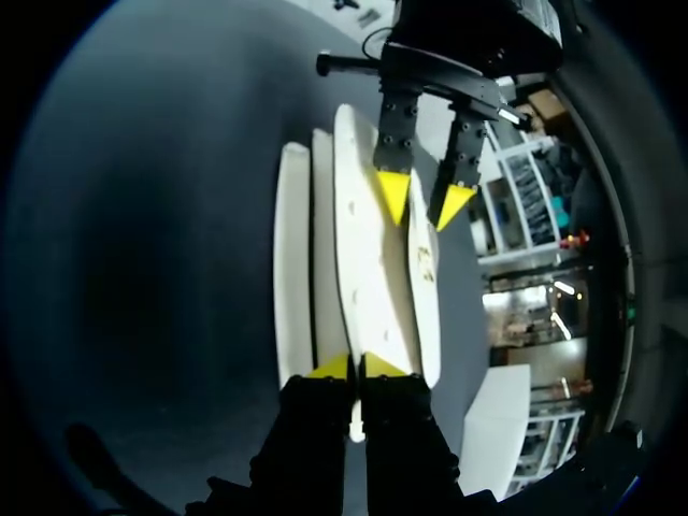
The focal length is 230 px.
Determine whether the spot at pixel column 313, row 104 is positioned at a distance of less than 8 cm from the camera.
a. Yes
b. No
Answer: b
Where along the depth axis is the spot at pixel column 414, row 237, counting from the camera?
a. 16.5 cm
b. 27.6 cm
Answer: a
From where this photo was taken, how far away is the spot at pixel column 320, row 152?
a. 16.2 cm
b. 30.1 cm
Answer: a
Quick check: how far is the spot at pixel column 320, row 152 from the spot at pixel column 313, row 104?
a. 8.7 cm
b. 18.4 cm
Answer: a
Is the spot at pixel column 223, row 191 or the spot at pixel column 445, row 360 the nearer one?
a. the spot at pixel column 445, row 360
b. the spot at pixel column 223, row 191
Answer: b
